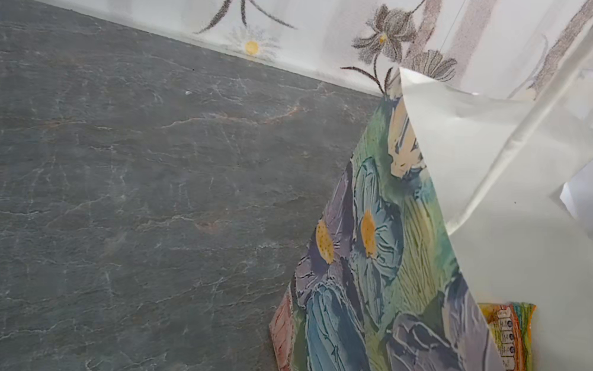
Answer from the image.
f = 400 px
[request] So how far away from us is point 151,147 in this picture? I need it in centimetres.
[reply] About 46.2 cm.
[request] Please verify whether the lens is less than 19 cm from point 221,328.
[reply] no
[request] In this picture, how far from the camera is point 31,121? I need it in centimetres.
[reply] 44.9 cm or so.
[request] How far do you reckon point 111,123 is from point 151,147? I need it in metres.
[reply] That's roughly 0.047 m.
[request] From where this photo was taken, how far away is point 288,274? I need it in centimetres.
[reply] It's about 40.4 cm away.
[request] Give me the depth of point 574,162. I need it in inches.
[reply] Looks like 8.2 in.
